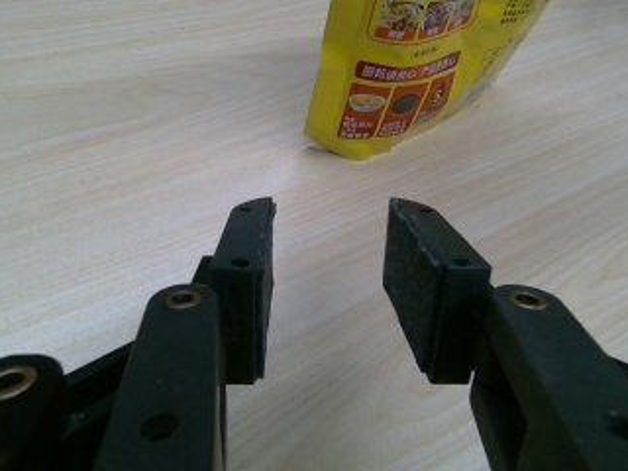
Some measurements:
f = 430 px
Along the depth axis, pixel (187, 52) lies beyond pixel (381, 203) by 4 centimeters.
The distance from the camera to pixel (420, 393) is 14 centimeters.
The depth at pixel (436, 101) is 19 centimeters.
